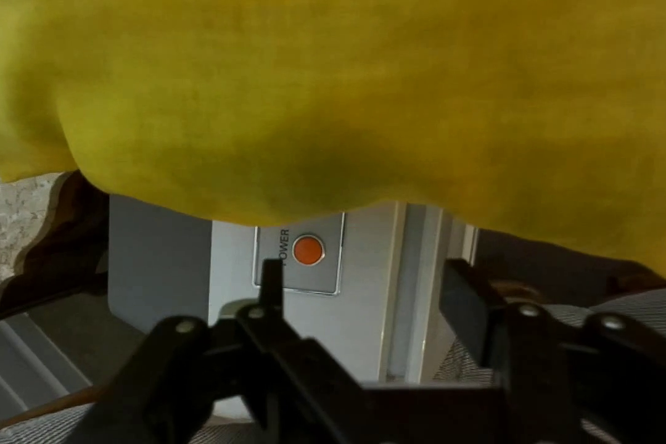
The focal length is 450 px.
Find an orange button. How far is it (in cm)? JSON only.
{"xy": [308, 250], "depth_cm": 24.4}
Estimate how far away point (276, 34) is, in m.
0.116
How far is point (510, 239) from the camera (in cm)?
98.7
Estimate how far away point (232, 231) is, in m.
0.249
